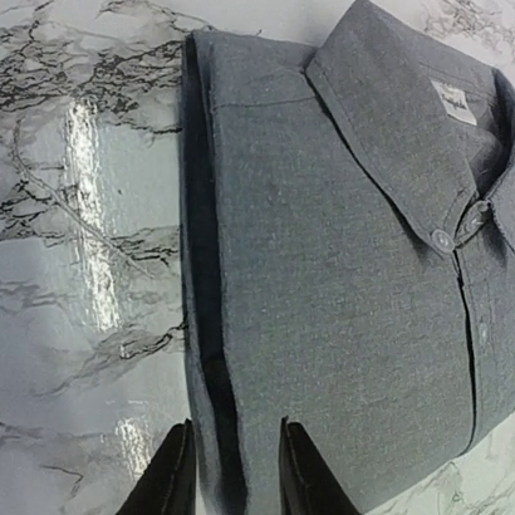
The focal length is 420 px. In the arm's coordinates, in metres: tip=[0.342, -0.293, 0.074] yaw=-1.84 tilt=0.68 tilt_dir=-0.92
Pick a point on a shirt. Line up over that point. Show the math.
Shirt: pixel (369, 300)
Spot straight below the gripper: (162, 377)
Offset right in the picture ≈ 0.073 m
Offset up in the picture ≈ 0.027 m
Picture right, in the arm's axes = (cos(yaw), sin(yaw)) = (cos(-1.84), sin(-1.84)) = (-0.266, -0.964)
Picture up, in the arm's axes = (-sin(yaw), cos(yaw)) = (0.964, -0.266)
Move = offset right · picture right + offset up · picture up = 0.073 · (-0.266, -0.964) + 0.027 · (0.964, -0.266) = (0.007, -0.078) m
New position = tip + move = (0.342, -0.293) + (0.007, -0.078) = (0.349, -0.371) m
Distance to move = √(0.007² + (-0.078)²) = 0.078 m
Lined up before the move (within 0.02 m)? 0.078 ≥ 0.02, so no
